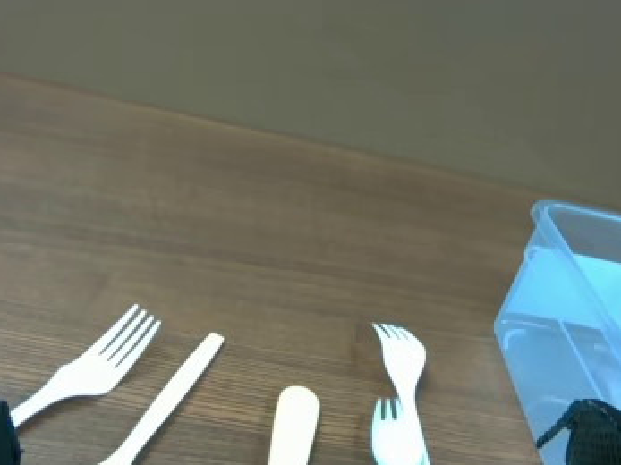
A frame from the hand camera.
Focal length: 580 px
Which way is the container at (609, 331) from the fingertips, left or right, and how far? Report lengths in cm. Answer: right: 15.6 cm
left or right for the long white handle at (183, 380) Answer: left
What's the z-distance of the long white handle at (183, 380) from the camera? Report lengths in cm. Answer: 31.3 cm
Measured only along the gripper's pointing direction, how far away from the fingertips is the container at (609, 331)? Report lengths in cm. Answer: 16.3 cm
